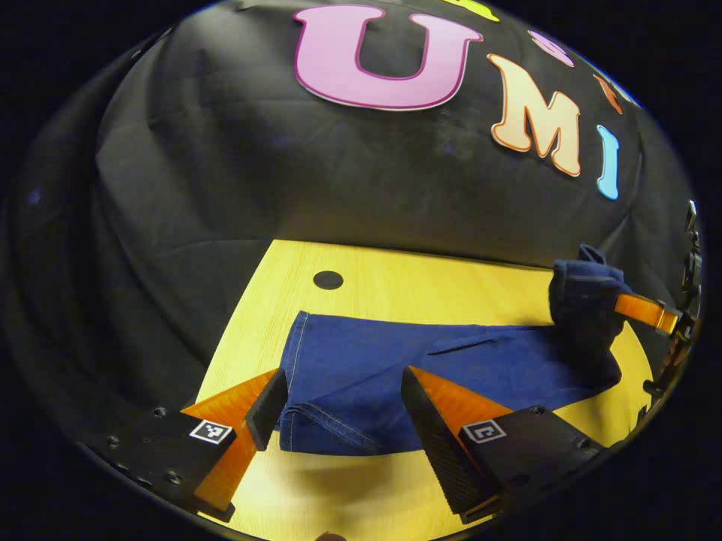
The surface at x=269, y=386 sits 112 mm from the camera.
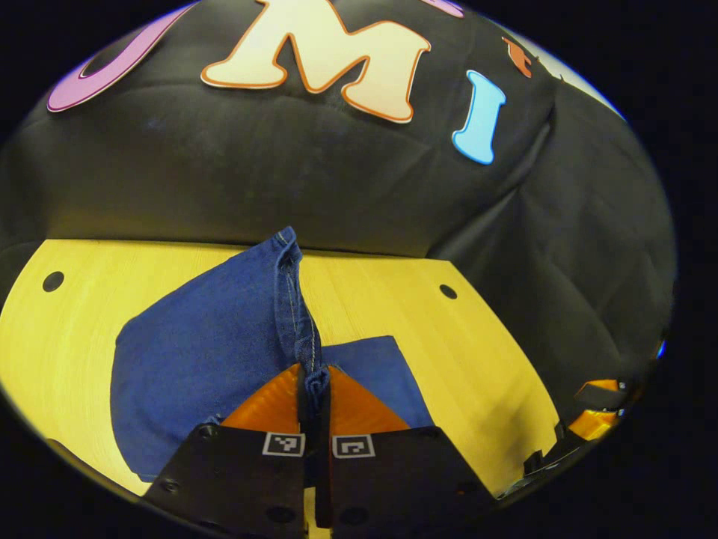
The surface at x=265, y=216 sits 375 mm from the camera.
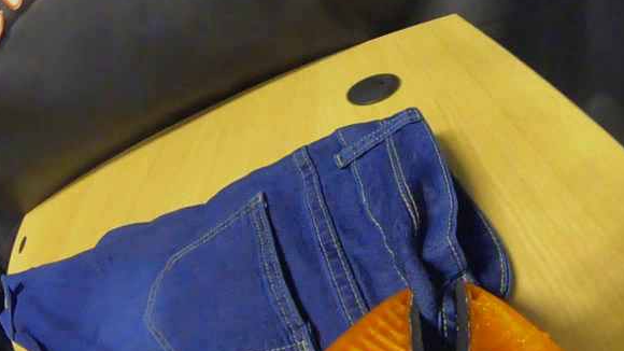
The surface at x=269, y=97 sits 391 mm from the camera.
